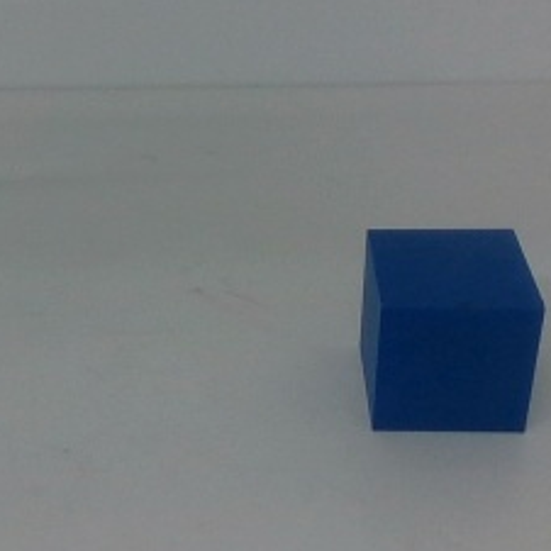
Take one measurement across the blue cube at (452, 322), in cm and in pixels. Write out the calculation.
Real span ≈ 6.9 cm
Opposite edges: (452, 230), (452, 430)
Span in pixels = 430 - 230 = 200 px
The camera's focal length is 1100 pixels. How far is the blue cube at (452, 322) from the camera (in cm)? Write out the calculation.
Distance from the camera = focal length · real span / span in pixels = 1100 · 6.9 / 200 = 38.0 cm
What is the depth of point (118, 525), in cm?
34.3
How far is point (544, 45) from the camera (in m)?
0.615
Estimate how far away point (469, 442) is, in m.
0.372
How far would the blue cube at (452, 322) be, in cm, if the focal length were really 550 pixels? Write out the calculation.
Distance from the camera = focal length · real span / span in pixels = 550 · 6.9 / 200 = 19.0 cm
